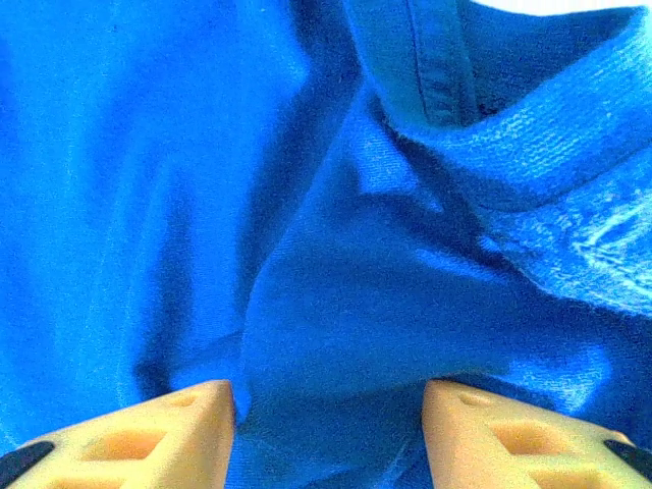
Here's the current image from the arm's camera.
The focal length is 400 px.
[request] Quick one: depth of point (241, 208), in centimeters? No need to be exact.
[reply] 11 centimeters
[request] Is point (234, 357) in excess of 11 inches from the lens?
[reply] no
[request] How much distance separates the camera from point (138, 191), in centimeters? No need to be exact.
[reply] 13 centimeters
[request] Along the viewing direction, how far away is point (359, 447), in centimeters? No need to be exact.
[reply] 10 centimeters
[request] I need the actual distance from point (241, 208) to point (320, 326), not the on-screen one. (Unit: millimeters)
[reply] 41 millimeters
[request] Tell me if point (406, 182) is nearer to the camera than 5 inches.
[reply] yes
